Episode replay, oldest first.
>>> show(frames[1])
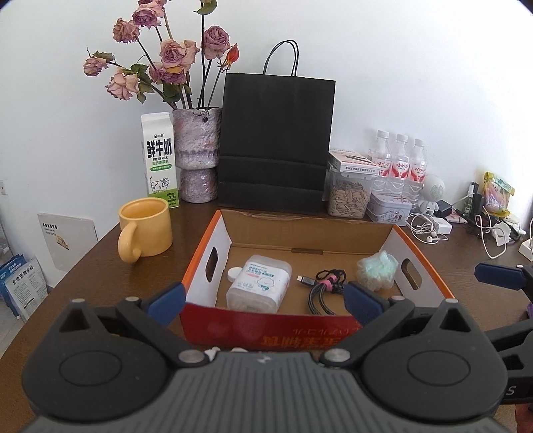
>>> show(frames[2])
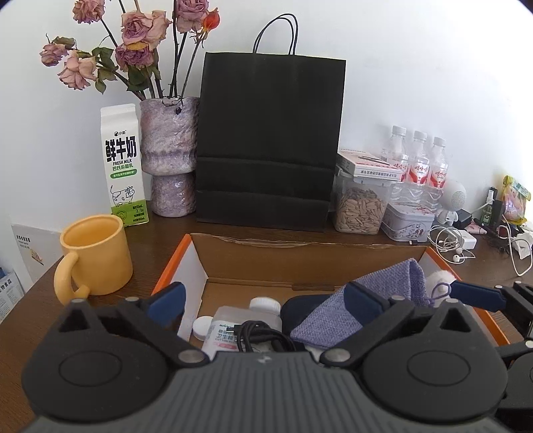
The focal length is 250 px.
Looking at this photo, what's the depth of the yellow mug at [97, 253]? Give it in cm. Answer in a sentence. It's 24.4 cm away.
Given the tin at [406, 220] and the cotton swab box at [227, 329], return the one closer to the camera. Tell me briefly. The cotton swab box, I think.
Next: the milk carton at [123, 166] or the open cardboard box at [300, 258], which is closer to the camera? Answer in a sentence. The open cardboard box is closer.
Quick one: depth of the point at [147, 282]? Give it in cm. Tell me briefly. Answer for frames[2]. 30.6 cm from the camera.
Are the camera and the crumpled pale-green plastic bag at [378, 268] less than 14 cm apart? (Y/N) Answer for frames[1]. N.
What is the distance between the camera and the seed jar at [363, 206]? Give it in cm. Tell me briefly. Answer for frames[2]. 45.3 cm, roughly.
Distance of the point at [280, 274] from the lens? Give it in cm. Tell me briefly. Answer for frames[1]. 32.1 cm or so.
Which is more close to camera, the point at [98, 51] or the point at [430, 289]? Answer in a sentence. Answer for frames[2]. I'd say the point at [430, 289].
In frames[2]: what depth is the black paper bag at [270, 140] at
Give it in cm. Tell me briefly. About 42.2 cm from the camera.
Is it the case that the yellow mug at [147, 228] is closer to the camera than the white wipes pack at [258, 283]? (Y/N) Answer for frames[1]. N.
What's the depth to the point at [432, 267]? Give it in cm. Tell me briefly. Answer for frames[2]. 27.8 cm or so.
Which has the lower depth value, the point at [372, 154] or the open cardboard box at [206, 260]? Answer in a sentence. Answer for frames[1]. Pretty sure it's the open cardboard box at [206, 260].
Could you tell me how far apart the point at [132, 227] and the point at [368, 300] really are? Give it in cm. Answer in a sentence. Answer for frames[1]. The distance is about 36.4 cm.
